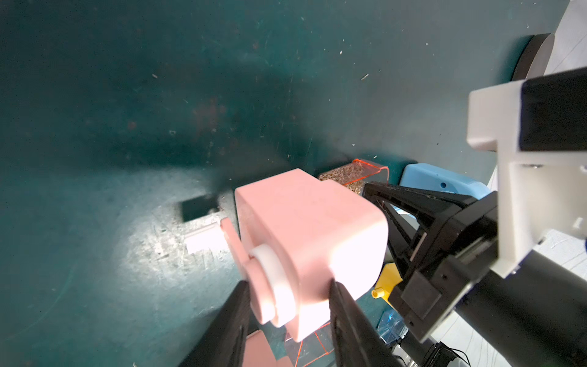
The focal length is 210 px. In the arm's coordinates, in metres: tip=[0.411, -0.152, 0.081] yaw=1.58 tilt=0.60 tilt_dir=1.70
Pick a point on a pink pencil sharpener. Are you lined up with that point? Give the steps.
Pink pencil sharpener: at (305, 222)
Going straight down, the gripper lands at: (291, 295)
Offset right in the image ~ 0.012 m
Offset up in the image ~ 0.029 m
Image right, in the arm's axes = (cos(yaw), sin(yaw)) = (cos(1.58), sin(1.58)) = (-0.009, 1.000)
Image up, in the arm's axes = (-sin(yaw), cos(yaw)) = (-1.000, -0.009)
Move = offset right * image right + offset up * image up = 0.012 * (-0.009, 1.000) + 0.029 * (-1.000, -0.009) = (-0.029, 0.012) m
Target = tip + move = (0.411, -0.152) + (-0.029, 0.012) = (0.382, -0.140) m
Length of the move = sqrt((-0.029)**2 + 0.012**2) = 0.031 m
Lined up (within 0.02 m)? 0.031 >= 0.02, so no
